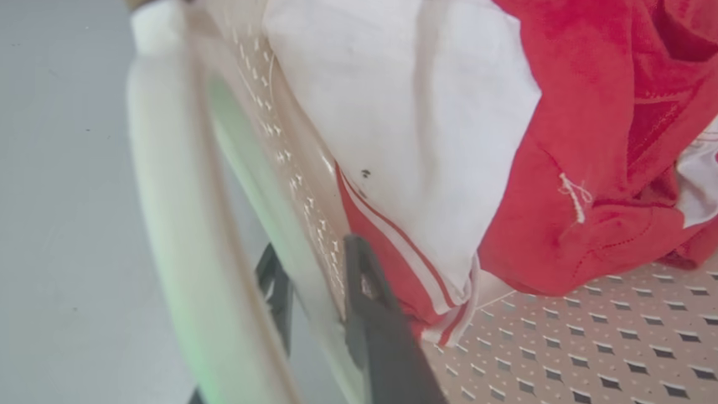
| distance camera to the point at <67, 39> | 29.9 cm |
| range to the point at <547, 24> | 18.0 cm |
| est. distance the point at <67, 39> to the point at <631, 179> | 38.2 cm |
| camera range to the point at <27, 63> | 29.5 cm |
| depth of the point at <38, 1> | 29.1 cm |
